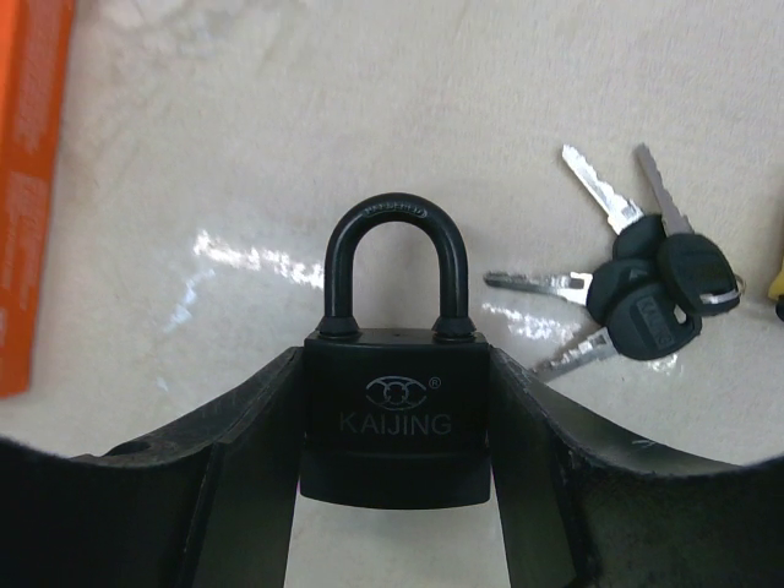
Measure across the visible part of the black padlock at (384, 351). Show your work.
Real size ~ 5.2 cm
Endpoints: (303, 351), (489, 351)
Size in the image = 489 - 303 = 186 px
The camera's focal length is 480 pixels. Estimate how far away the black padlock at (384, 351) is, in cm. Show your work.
Distance = focal length * real size / size in the image = 480 * 5.2 / 186 = 13.4 cm
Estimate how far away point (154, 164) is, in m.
0.182
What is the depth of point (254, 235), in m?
0.180
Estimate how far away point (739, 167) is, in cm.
16.9
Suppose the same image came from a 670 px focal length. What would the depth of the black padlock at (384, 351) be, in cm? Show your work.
Distance = focal length * real size / size in the image = 670 * 5.2 / 186 = 18.7 cm
